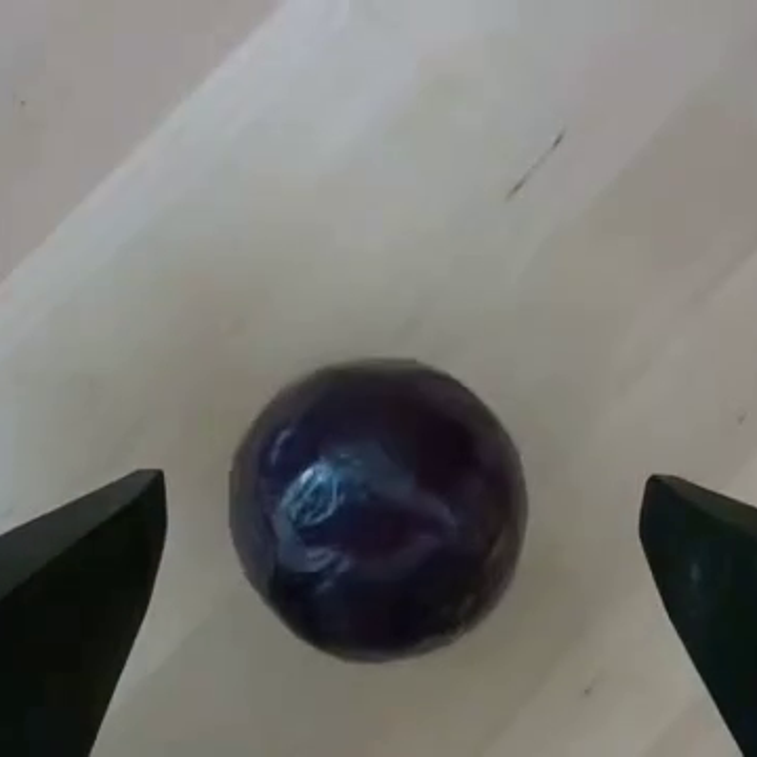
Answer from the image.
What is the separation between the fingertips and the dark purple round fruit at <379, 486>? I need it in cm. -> 2.2 cm
